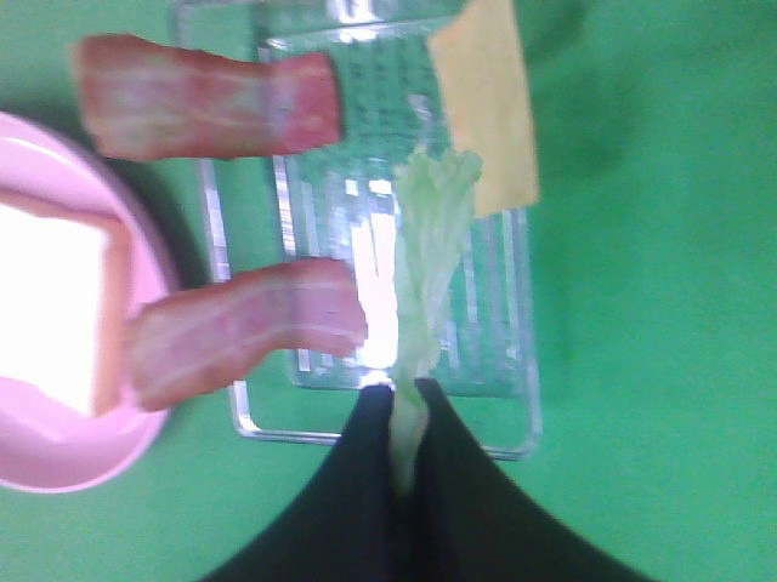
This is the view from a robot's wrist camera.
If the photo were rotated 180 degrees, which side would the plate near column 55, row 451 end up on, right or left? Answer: right
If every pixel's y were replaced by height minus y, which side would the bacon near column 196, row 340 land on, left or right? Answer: left
